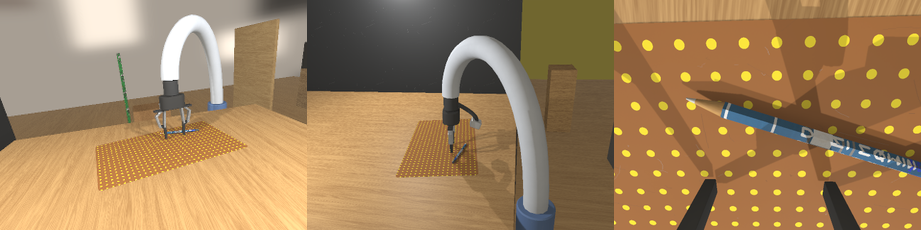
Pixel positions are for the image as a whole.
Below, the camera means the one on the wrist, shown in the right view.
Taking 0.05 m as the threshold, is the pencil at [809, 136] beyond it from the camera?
Yes.
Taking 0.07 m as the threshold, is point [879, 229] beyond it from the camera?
Yes.
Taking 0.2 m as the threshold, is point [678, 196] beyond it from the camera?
No.
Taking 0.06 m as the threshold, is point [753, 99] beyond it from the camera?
Yes.
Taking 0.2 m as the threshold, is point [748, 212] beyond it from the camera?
No.
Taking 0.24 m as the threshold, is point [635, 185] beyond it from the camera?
No.
